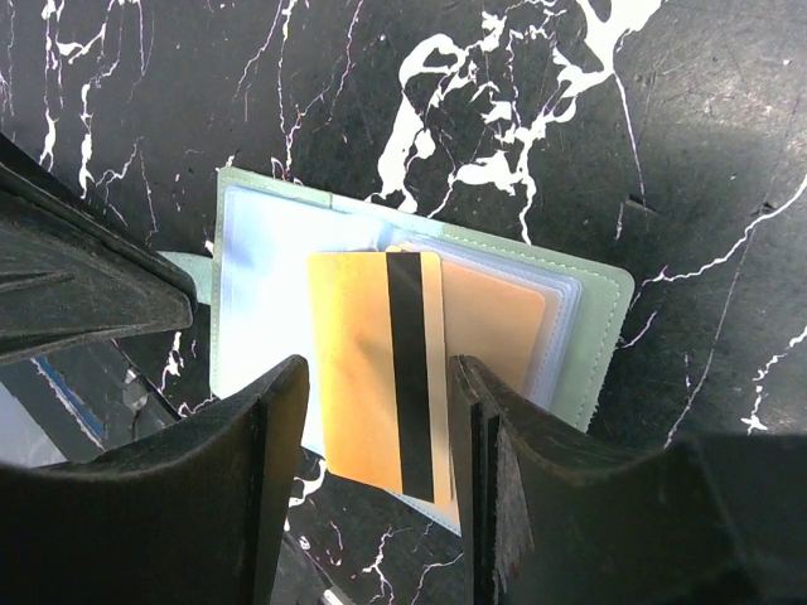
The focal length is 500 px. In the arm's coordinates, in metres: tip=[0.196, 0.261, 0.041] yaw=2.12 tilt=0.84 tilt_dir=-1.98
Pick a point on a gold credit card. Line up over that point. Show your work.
Gold credit card: at (376, 301)
Spot straight below the gripper: (404, 349)
Offset right in the image ≈ -0.010 m
Offset up in the image ≈ 0.014 m
Image right, in the arm's axes = (cos(yaw), sin(yaw)) = (cos(2.12), sin(2.12)) = (-0.522, 0.853)
Image up, in the arm's axes = (-sin(yaw), cos(yaw)) = (-0.853, -0.522)
Move = offset right * image right + offset up * image up = -0.010 * (-0.522, 0.853) + 0.014 * (-0.853, -0.522) = (-0.007, -0.016) m
Target = tip + move = (0.196, 0.261) + (-0.007, -0.016) = (0.189, 0.245) m
Distance to move = sqrt((-0.007)^2 + (-0.016)^2) = 0.017 m
Lined up before the move (within 0.02 m)? 0.017 < 0.02, so yes
